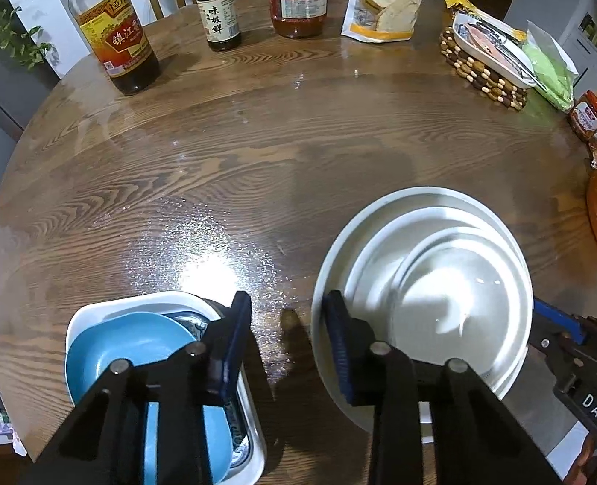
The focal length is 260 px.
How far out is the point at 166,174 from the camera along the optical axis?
0.672 ft

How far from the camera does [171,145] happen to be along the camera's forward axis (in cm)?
21.4

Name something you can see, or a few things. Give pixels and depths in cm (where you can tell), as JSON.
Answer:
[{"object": "blue dish", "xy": [130, 347], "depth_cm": 15.0}, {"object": "green bag", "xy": [553, 65]}, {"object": "white rectangular tray", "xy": [87, 317], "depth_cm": 13.8}]

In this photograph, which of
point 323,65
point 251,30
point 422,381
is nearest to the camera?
point 422,381

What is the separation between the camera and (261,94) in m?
0.231

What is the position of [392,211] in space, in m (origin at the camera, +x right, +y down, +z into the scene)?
(0.050, -0.016, 0.133)

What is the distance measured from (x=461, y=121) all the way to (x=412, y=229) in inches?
7.82

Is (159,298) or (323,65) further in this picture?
(323,65)

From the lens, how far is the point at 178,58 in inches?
10.25

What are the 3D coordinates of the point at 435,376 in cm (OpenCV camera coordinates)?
(4.5, 4.4, 6.9)

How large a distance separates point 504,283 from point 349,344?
4.32 inches

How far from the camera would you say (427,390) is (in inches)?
2.60

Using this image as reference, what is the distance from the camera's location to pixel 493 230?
0.126 metres

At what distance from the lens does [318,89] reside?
0.233 meters

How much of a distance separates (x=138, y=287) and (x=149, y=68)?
25.6 cm

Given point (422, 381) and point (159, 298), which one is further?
point (159, 298)

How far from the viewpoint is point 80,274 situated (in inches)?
7.01

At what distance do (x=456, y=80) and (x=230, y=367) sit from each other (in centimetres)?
38.3
